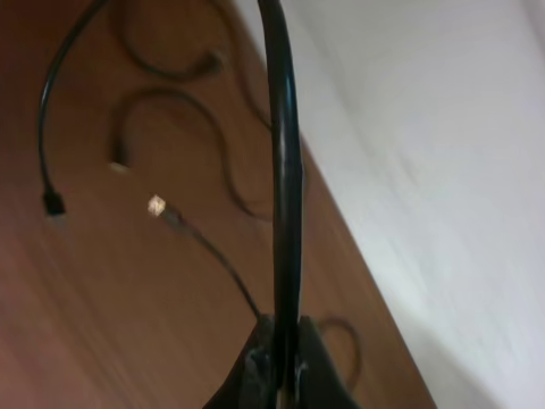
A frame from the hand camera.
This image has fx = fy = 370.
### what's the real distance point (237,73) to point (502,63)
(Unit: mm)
384

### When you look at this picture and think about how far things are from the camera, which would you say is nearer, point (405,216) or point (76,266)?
point (76,266)

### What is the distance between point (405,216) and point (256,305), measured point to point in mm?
252

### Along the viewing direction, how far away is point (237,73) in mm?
594

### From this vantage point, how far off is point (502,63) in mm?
333

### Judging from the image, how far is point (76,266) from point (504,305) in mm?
534

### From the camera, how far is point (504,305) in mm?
457

